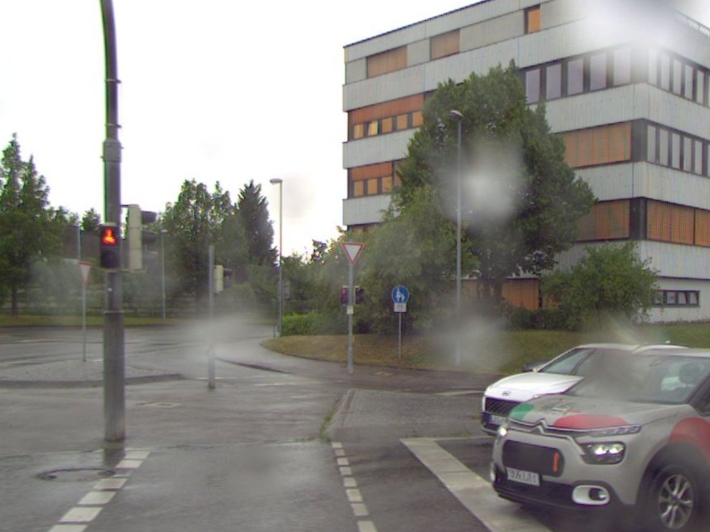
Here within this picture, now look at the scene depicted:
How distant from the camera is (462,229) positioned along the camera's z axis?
30862mm

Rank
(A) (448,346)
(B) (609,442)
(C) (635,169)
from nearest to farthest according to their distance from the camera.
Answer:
1. (B) (609,442)
2. (A) (448,346)
3. (C) (635,169)

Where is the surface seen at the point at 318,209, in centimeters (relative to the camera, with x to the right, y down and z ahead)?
(-115, -171, 2663)

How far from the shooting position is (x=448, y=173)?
1203 inches

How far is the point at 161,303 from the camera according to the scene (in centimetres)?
8022

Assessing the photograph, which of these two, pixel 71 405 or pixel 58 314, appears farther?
pixel 58 314

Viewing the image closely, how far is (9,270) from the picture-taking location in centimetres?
5394

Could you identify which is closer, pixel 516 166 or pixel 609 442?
pixel 609 442

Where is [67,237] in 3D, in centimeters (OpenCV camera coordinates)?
(-2379, -213, 6941)

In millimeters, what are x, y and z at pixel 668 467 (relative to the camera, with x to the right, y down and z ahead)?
(2483, 1532, 6256)

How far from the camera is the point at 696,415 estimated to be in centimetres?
648

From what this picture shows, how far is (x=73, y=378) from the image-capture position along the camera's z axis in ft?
61.2

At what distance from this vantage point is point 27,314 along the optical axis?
5575 centimetres

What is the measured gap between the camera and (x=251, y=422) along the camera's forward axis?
12.4 meters

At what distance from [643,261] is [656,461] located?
81.0ft

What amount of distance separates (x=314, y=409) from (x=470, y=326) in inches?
613

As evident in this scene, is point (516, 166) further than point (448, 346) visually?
Yes

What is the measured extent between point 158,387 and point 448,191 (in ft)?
51.7

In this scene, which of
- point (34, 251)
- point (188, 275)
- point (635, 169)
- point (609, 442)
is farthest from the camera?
point (188, 275)

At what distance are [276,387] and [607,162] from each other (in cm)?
2241

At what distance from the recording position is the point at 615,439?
618 centimetres

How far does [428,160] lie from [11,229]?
3258 cm

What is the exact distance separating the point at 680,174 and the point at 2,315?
41.1 m
